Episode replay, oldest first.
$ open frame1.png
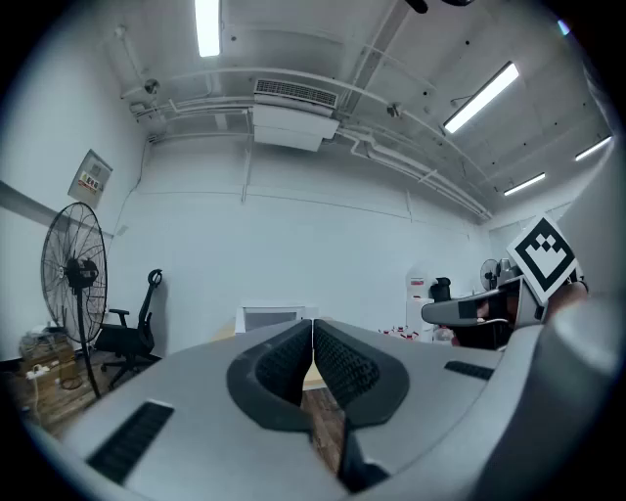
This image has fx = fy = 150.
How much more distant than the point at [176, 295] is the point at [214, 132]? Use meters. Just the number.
0.36

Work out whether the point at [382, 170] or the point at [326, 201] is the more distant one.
point at [382, 170]

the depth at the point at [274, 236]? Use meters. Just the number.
1.80

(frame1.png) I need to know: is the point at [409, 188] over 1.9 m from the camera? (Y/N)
Y

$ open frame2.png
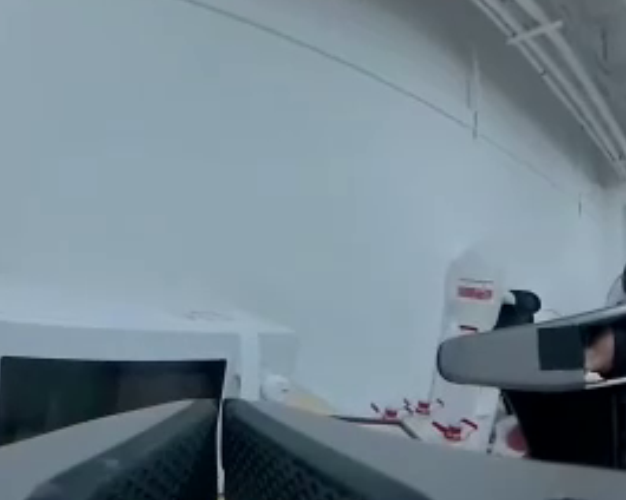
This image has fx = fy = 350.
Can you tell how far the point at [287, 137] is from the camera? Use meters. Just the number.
1.62

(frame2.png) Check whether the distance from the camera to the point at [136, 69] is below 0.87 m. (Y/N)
N

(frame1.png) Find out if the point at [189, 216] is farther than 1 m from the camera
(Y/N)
Y

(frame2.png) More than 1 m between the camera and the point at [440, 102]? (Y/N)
Y

